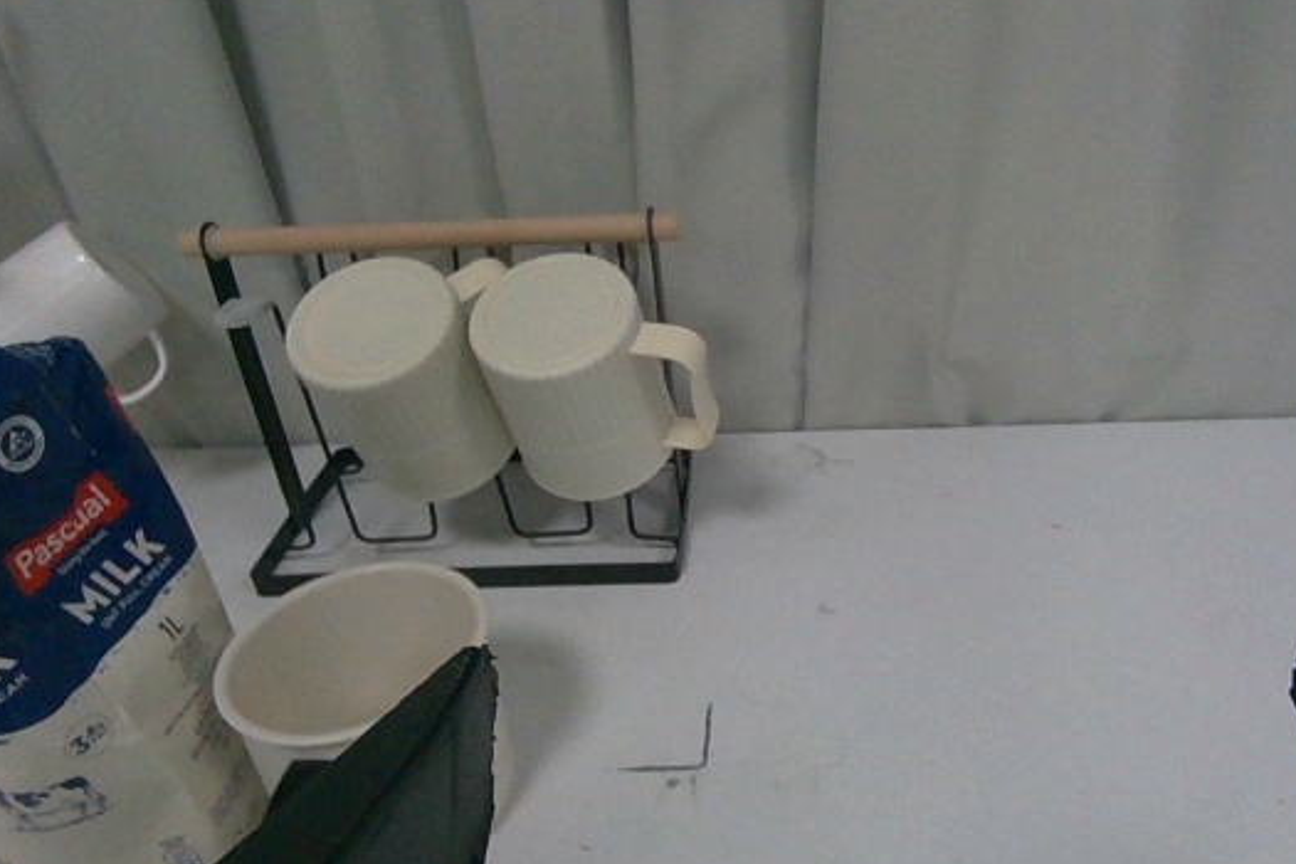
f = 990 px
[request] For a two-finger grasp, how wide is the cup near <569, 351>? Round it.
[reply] The cup near <569, 351>: about 9 cm.
